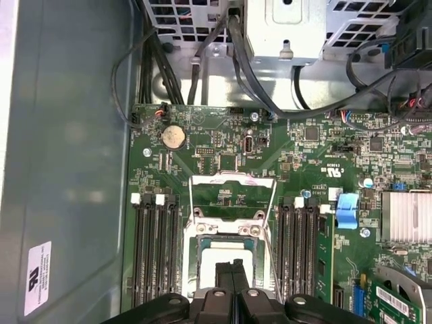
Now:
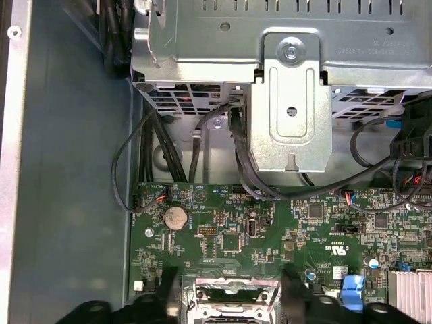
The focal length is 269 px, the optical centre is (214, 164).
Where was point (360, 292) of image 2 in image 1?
[354, 212]
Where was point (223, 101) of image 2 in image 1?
[222, 13]
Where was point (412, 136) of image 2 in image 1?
[406, 35]
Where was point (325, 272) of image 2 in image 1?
[320, 193]
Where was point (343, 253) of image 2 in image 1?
[339, 175]
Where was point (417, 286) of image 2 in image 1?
[410, 206]
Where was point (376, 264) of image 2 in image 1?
[371, 184]
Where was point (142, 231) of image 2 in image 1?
[140, 151]
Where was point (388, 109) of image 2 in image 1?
[383, 25]
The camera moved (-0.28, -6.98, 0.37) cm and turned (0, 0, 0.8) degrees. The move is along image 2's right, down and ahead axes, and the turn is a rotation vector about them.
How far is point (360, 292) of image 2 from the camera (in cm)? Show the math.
Match in image 1: (354, 212)
Lens distortion: small
With the camera's turn undone = (354, 212) rotated by (0, 0, -0.8) degrees = (355, 210)
Shift in y = 210 - 292 = -82 px
Pixels from centre = 210 - 164 = 46 px
Depth = (focal length * move down - pixels from centre * move ahead) / shift = (269 * (-6.98) - 46 * 0.37) / (-82) = (-1877.62 - 17.02) / (-82) = -1894.64 / (-82) = 23.1 cm
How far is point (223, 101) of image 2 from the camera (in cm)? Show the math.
Match in image 1: (222, 13)
Lens distortion: small
With the camera's turn undone = (222, 13) rotated by (0, 0, -0.8) degrees = (220, 13)
Shift in y = 13 - 101 = -88 px
Pixels from centre = 13 - 164 = -151 px
Depth = (focal length * move down - pixels from centre * move ahead) / shift = (269 * (-6.98) - (-151) * 0.37) / (-88) = (-1877.62 - (-55.87)) / (-88) = -1821.75 / (-88) = 20.7 cm
